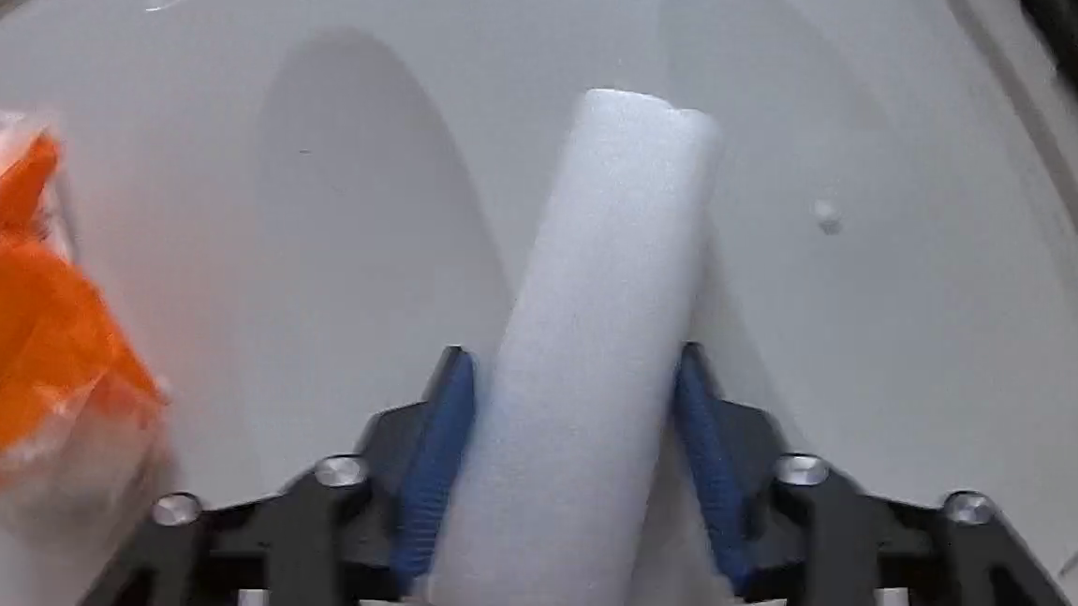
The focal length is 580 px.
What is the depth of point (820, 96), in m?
0.152
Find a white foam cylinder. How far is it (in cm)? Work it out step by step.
Pixel: (597, 362)
Endpoints: (499, 343), (671, 390)
Size in pixels = √((671 - 499)² + (390 - 343)²) = 178 px
Real size ≈ 3.3 cm
Distance from the camera = focal length × real size / size in pixels = 580 × 3.3 / 178 = 10.8 cm
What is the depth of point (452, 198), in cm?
13.2
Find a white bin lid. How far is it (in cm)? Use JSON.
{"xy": [477, 26], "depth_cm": 15.2}
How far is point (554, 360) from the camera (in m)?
0.101
